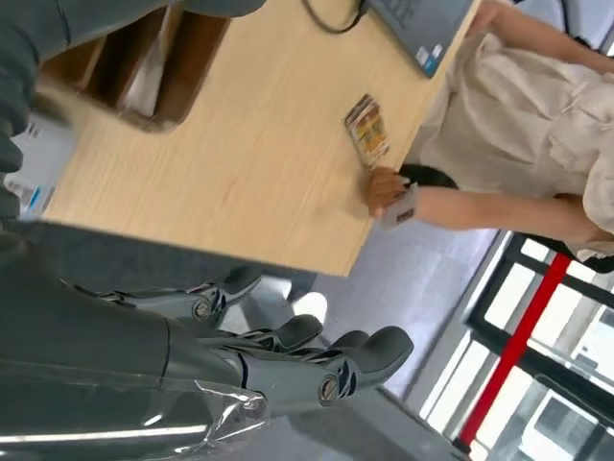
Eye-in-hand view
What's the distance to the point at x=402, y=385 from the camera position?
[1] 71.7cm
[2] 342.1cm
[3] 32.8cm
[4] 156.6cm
2
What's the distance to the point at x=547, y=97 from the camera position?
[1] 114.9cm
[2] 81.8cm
2
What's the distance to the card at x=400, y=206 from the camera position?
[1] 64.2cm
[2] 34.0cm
1
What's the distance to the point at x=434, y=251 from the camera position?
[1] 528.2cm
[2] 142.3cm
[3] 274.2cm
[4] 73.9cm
3
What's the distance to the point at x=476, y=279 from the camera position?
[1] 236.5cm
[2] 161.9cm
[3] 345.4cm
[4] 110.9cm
3
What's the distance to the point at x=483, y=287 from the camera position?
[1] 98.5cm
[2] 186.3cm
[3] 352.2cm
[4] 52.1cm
3
